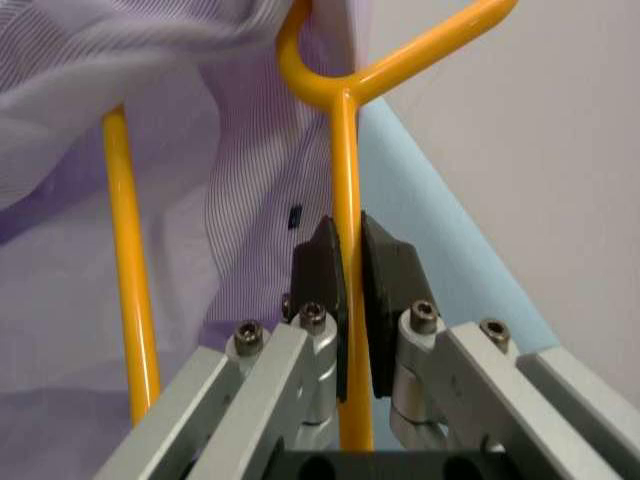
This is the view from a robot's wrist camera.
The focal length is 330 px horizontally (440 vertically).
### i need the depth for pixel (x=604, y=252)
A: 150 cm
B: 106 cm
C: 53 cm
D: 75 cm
C

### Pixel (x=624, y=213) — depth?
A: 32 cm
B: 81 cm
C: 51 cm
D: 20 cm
C

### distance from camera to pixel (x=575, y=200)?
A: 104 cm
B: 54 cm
B

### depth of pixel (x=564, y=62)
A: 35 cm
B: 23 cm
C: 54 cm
C

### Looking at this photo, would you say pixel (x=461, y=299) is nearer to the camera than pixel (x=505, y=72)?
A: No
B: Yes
B

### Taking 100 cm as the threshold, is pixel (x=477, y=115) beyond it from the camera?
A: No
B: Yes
A

